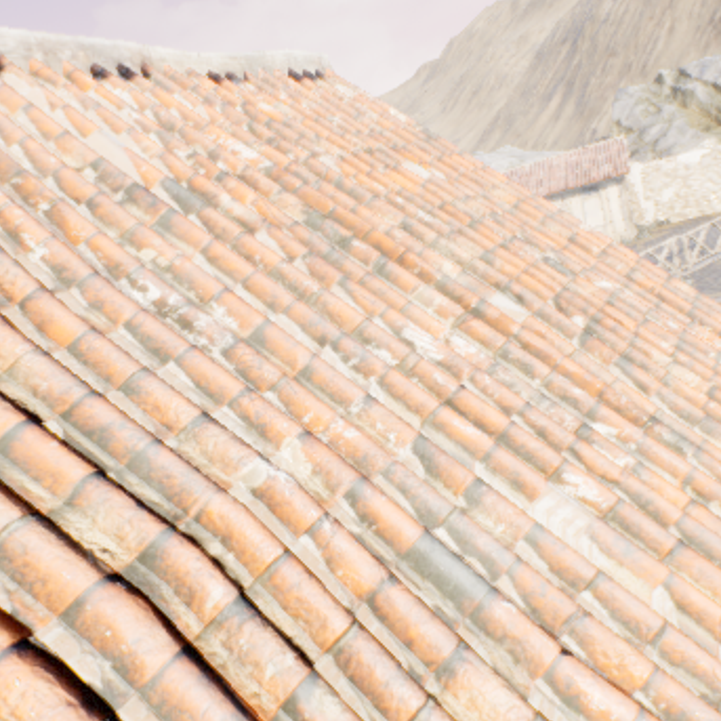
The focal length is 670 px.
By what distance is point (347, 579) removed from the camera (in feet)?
5.44

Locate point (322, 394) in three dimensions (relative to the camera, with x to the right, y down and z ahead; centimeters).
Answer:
(-13, 11, 226)

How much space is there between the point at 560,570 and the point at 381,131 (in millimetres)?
3630

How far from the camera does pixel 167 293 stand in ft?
7.37

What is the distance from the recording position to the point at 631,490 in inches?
97.6

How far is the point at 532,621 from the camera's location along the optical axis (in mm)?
1762

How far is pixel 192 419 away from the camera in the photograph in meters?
1.82

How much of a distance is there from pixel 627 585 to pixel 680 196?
3479 centimetres

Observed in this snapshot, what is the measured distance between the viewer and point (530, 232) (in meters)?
4.44

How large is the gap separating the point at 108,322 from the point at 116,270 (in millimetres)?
304

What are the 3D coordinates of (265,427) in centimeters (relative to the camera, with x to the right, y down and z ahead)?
(-28, 20, 195)

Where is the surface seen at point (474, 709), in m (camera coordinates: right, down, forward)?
(0.26, 0.80, 1.53)

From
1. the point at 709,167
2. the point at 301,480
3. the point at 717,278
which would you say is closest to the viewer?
the point at 301,480

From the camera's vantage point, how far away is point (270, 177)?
3.45 metres

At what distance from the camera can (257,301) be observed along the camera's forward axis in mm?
2510

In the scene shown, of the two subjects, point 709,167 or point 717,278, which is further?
point 709,167

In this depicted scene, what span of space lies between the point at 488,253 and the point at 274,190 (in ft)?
4.04

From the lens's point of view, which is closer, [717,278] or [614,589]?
[614,589]

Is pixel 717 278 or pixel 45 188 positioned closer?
pixel 45 188

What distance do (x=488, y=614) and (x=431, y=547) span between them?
22 cm

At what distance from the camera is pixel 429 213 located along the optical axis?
155 inches

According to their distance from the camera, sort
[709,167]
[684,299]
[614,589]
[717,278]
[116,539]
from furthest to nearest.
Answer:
[709,167]
[717,278]
[684,299]
[614,589]
[116,539]

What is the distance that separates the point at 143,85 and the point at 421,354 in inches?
89.9
